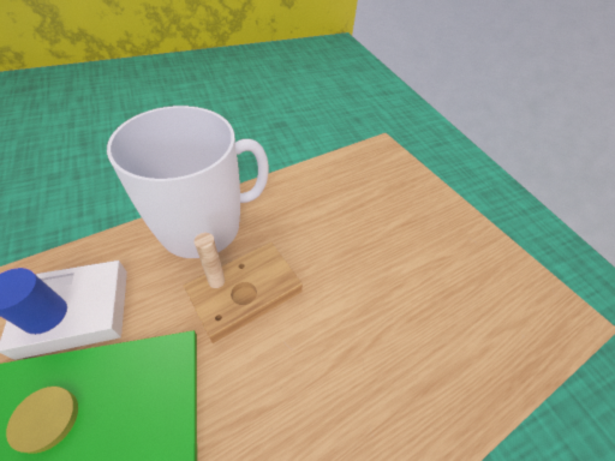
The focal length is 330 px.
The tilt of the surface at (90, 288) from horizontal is 0°.
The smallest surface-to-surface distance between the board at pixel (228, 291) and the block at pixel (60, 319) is 5 cm.
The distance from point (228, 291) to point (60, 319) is 13 cm.
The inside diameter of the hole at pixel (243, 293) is 2 cm.
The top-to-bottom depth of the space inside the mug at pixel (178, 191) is 11 cm.
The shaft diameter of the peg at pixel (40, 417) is 4 cm.
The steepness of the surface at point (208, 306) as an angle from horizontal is 0°.
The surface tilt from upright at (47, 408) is 90°.
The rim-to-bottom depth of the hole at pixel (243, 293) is 1 cm.
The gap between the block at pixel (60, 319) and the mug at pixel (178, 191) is 4 cm.
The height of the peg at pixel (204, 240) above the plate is 6 cm.
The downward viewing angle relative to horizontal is 51°.
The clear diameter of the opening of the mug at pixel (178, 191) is 9 cm.
